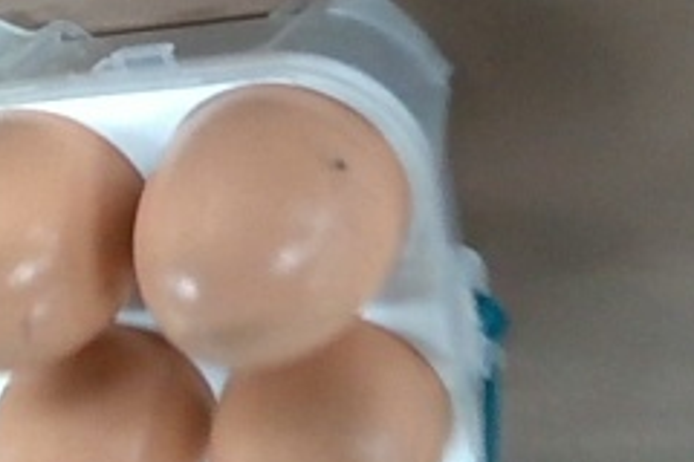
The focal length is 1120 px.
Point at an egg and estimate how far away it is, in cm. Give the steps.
Pixel: (10, 249)
Endpoints: (0, 367), (22, 114)
Size in the image = sqrt((22 - 0)^2 + (367 - 114)^2) = 254 px
True size ≈ 3.8 cm
Distance = focal length * true size / size in the image = 1120 * 3.8 / 254 = 16.8 cm
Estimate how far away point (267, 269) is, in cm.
15.0
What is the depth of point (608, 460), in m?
0.24
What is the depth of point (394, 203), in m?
0.16
